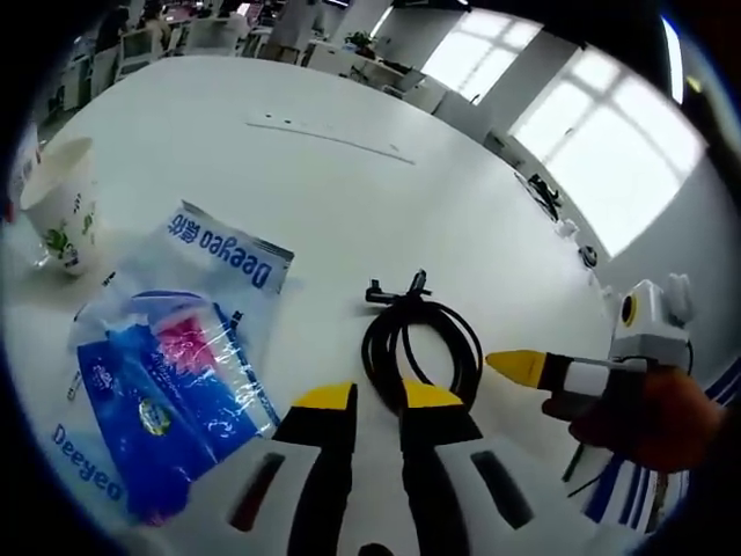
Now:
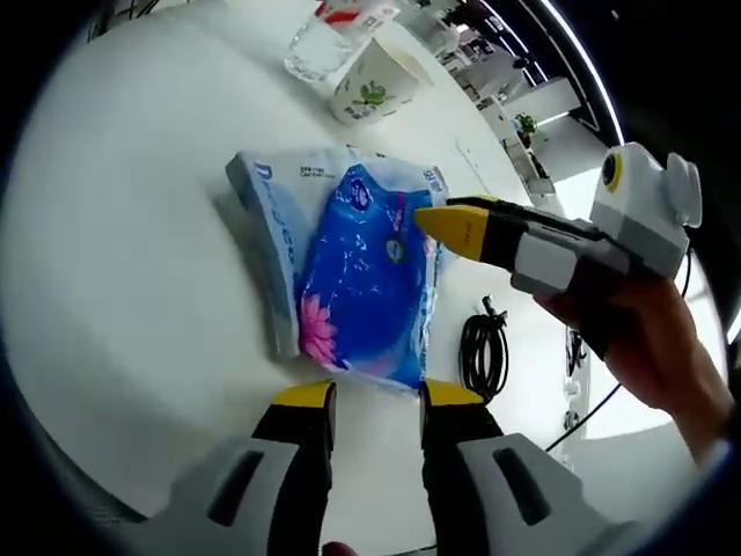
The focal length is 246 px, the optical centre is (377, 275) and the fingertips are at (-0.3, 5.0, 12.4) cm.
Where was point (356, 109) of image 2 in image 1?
[66, 259]
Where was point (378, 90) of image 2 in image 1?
[52, 235]
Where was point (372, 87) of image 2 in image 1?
[48, 238]
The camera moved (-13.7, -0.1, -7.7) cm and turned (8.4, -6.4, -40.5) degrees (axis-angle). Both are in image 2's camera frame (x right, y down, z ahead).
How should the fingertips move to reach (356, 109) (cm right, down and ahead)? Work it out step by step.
Match in image 1: (66, 259)
Lens distortion: too large to triangulate
Depth by eye ≈ 16.8 cm
Right of the camera ≈ -1.8 cm
Down from the camera ≈ -13.6 cm
From the fingertips = (right, down, depth) - fingertips = (-1.8, -13.6, 16.8) - (-0.3, 5.0, 12.4) = (-1.5, -18.6, 4.4) cm
Is that point where the fingertips would close? no
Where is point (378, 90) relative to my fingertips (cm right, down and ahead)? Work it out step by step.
Match in image 1: (52, 235)
Lens distortion: too large to triangulate
Depth by eye ≈ 14.8 cm
Right of the camera ≈ 0.0 cm
Down from the camera ≈ -14.0 cm
From the fingertips = (right, down, depth) - fingertips = (0.0, -14.0, 14.8) - (-0.3, 5.0, 12.4) = (0.3, -19.0, 2.4) cm
Is that point where the fingertips would close? no
